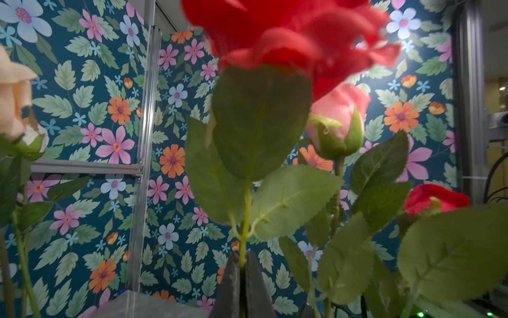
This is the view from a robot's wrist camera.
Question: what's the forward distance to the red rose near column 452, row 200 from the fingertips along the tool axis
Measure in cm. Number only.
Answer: 7.8

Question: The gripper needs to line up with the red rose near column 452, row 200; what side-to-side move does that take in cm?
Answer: right 21.0

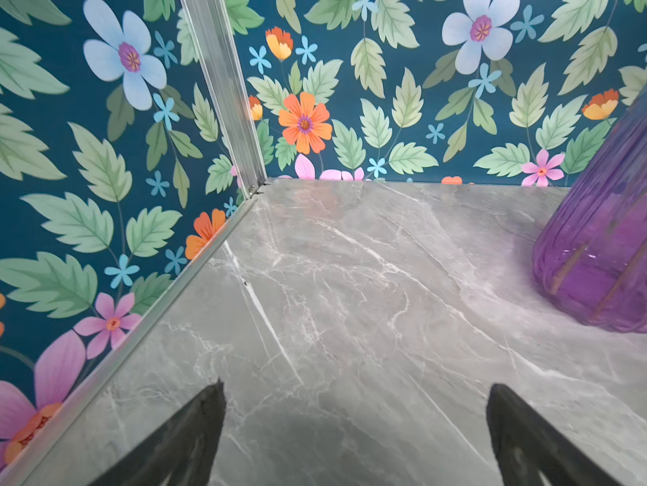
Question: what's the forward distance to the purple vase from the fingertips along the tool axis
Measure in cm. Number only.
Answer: 9.0

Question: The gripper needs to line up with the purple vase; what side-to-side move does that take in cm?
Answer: right 18.0

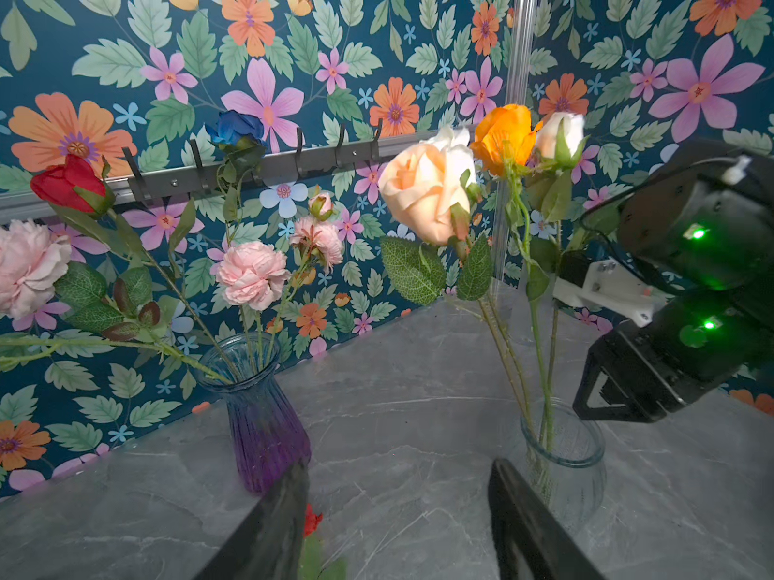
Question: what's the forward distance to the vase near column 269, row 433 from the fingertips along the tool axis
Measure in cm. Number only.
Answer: 25.5

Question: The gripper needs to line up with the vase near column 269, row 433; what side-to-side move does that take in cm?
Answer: left 17.4

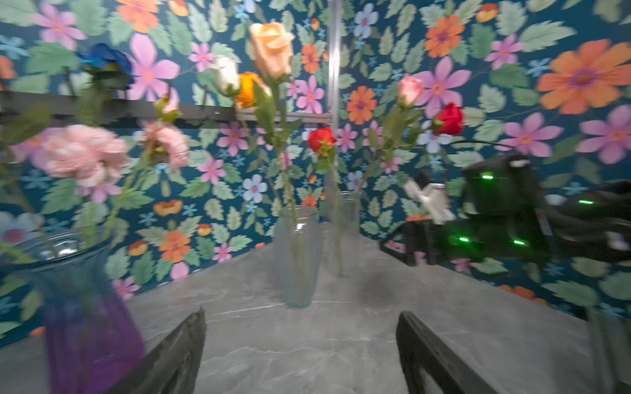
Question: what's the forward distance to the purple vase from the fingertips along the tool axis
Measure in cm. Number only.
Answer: 11.9

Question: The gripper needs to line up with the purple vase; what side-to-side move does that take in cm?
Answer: left 26.9

